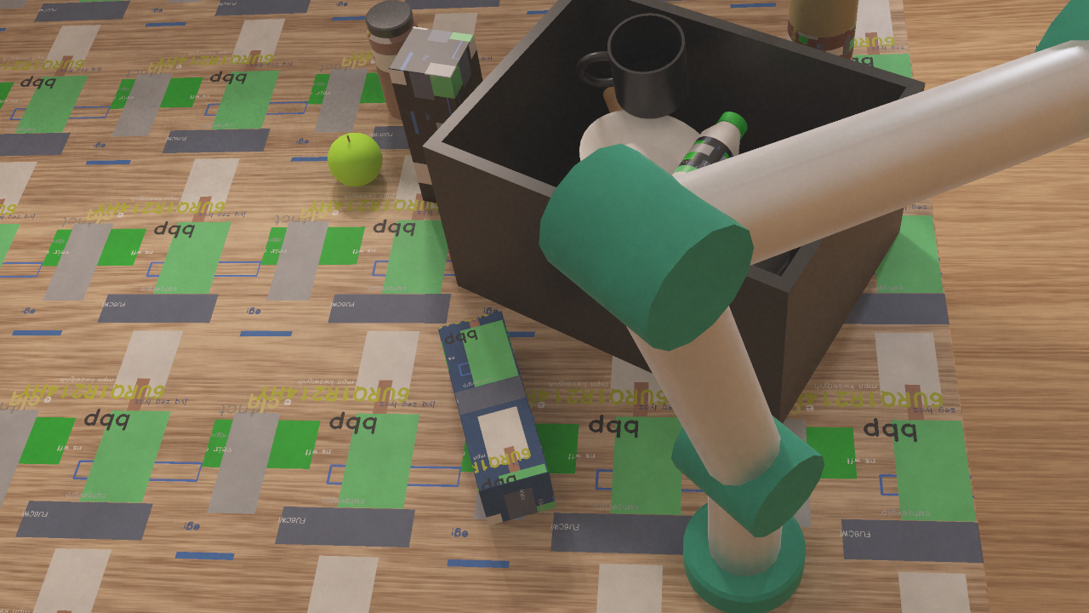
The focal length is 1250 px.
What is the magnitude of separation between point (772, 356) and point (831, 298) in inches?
4.39

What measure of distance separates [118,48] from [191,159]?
27.7 centimetres

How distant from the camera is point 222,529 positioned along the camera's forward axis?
1.253 m

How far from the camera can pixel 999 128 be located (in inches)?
30.27

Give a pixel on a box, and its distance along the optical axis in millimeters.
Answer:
(496, 419), 1218 millimeters

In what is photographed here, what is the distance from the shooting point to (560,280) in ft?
4.212

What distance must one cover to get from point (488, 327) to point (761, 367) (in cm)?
28.5

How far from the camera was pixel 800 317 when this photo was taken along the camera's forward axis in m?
1.154

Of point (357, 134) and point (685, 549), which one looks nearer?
point (685, 549)

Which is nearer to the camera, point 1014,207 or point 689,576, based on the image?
point 689,576

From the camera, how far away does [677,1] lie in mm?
1690

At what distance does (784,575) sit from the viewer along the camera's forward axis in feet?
3.675

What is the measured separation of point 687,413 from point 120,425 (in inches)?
28.92

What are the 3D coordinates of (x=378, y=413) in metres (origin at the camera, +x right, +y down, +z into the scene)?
(-0.176, 0.113, 1.320)

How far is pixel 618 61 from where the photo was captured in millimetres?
1341

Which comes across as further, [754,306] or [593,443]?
[593,443]

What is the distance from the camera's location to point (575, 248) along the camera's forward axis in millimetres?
709

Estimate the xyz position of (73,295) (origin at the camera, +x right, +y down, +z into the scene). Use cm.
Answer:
(-55.5, -1.4, 147.3)
